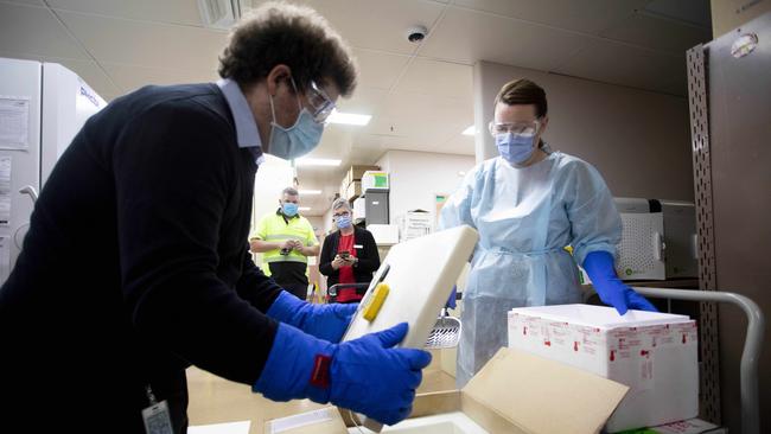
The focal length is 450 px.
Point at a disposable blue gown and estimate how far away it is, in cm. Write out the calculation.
Position in the image: (526, 242)
Edge pixels: (457, 380), (573, 157)
Apparent size = √((573 − 457)² + (380 − 157)²) = 251 px
Real size ≈ 81.6 cm
Distance from the camera = focal length × real size / apparent size = 450 × 81.6 / 251 = 146.3 cm
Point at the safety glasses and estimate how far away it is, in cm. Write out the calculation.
Position in the image: (514, 128)
Edge pixels: (489, 128), (539, 126)
Apparent size = √((539 − 489)² + (128 − 126)²) = 50 px
Real size ≈ 16.5 cm
Distance from the camera = focal length × real size / apparent size = 450 × 16.5 / 50 = 148.5 cm
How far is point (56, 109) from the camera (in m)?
1.549
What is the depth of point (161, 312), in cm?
62.9
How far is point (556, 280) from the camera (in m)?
1.414
